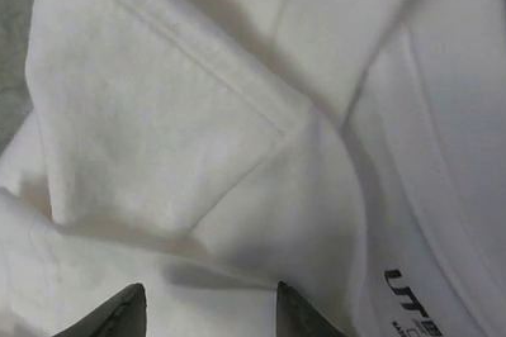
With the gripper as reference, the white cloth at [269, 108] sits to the right.
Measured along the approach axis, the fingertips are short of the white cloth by 1.1 in.
